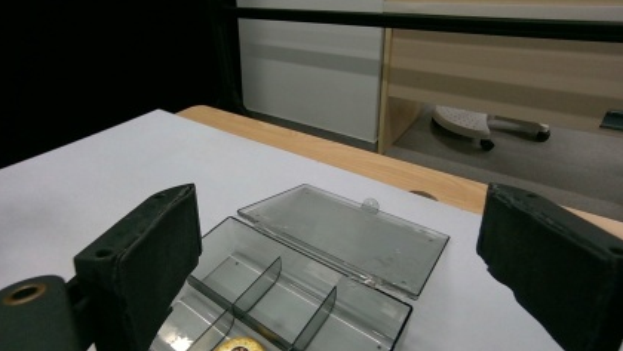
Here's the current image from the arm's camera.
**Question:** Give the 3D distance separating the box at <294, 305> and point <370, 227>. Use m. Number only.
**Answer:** 0.119

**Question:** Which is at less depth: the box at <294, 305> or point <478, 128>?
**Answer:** box at <294, 305>

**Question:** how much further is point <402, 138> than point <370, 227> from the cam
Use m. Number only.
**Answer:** 1.440

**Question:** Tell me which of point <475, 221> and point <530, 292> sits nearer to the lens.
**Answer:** point <530, 292>

